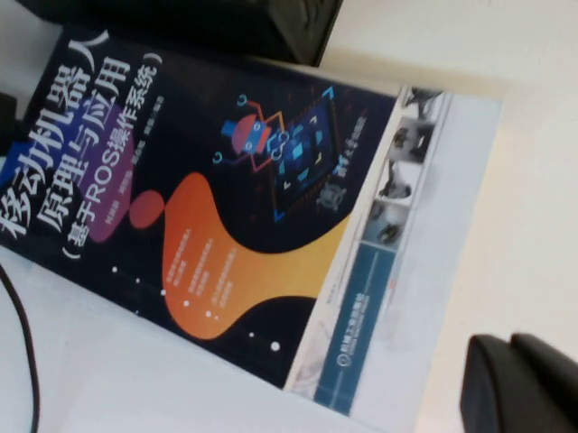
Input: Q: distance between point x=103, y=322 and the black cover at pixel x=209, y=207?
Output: 11.9 centimeters
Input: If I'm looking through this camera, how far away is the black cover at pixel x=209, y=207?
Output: 31.5 centimeters
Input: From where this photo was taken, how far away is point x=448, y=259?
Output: 29.2 centimeters
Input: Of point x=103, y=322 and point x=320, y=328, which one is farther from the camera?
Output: point x=103, y=322
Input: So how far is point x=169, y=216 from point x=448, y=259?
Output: 16.0 centimeters
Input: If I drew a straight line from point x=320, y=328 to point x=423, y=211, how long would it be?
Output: 8.7 centimeters
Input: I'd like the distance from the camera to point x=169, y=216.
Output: 32.1 centimeters
